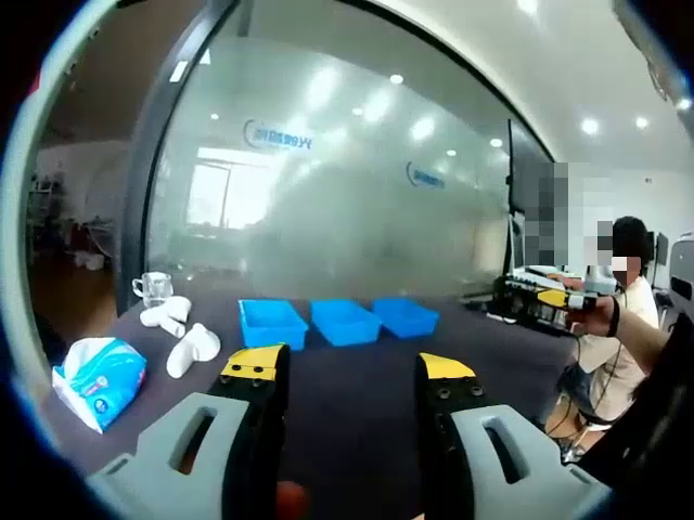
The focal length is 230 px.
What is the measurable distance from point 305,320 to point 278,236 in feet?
0.957

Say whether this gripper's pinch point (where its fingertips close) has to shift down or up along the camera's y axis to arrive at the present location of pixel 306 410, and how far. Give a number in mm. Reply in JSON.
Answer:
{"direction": "down", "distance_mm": 157}

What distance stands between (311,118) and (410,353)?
779 millimetres

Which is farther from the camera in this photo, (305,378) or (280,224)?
(280,224)

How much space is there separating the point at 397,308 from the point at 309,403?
18.10 inches

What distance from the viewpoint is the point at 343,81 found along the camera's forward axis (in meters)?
0.733

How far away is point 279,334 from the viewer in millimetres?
378

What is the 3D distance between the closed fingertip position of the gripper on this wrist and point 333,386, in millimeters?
241

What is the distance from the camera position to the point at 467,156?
1088 millimetres

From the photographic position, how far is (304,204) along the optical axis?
73.8cm

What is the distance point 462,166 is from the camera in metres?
1.072

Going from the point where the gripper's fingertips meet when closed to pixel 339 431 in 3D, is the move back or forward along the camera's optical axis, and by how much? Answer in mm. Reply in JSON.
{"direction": "forward", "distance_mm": 85}

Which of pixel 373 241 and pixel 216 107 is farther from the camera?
pixel 373 241

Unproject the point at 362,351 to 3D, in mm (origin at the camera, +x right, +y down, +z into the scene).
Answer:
(19, 206, 435)

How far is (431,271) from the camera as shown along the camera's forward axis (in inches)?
40.58

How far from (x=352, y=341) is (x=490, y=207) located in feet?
4.045

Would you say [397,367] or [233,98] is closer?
[397,367]

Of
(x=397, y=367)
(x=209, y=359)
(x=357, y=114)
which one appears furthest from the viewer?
(x=357, y=114)

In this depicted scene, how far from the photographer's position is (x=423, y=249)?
99.3 cm

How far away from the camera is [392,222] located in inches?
35.44

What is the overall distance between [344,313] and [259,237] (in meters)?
0.354

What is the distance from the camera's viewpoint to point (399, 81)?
847 millimetres

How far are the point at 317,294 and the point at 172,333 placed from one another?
524mm

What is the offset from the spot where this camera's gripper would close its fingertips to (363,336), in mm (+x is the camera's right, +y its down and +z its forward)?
(25, 135, 346)

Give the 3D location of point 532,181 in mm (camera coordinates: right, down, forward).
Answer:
(807, -308, 768)

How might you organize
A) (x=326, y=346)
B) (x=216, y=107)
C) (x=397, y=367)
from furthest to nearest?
(x=216, y=107) → (x=326, y=346) → (x=397, y=367)

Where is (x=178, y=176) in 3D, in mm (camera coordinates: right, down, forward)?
(-547, -231, 537)
